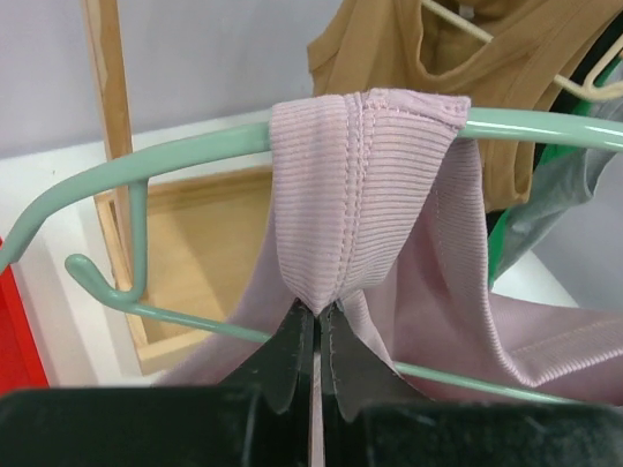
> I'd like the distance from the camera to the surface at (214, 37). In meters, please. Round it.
0.68 meters
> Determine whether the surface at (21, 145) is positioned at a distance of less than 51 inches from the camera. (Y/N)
Y
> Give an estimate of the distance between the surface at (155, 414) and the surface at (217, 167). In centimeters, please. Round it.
72 centimeters
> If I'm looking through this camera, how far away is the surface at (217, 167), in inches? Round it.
29 inches
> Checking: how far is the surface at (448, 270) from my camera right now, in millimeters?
164 millimeters
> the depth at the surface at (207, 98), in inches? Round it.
30 inches
